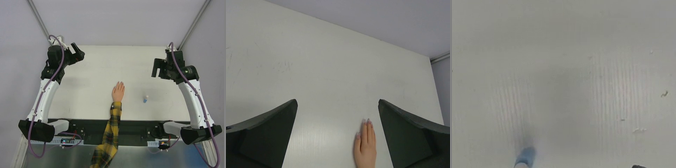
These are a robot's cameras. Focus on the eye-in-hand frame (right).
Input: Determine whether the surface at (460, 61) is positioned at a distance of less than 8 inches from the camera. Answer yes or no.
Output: No
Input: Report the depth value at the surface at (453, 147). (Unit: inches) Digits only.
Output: 15.8
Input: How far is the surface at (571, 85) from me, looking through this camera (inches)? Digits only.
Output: 15.8
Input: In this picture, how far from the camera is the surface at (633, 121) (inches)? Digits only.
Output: 15.8
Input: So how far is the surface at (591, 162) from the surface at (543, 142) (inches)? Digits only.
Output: 2.5
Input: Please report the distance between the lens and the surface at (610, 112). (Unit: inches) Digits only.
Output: 15.8
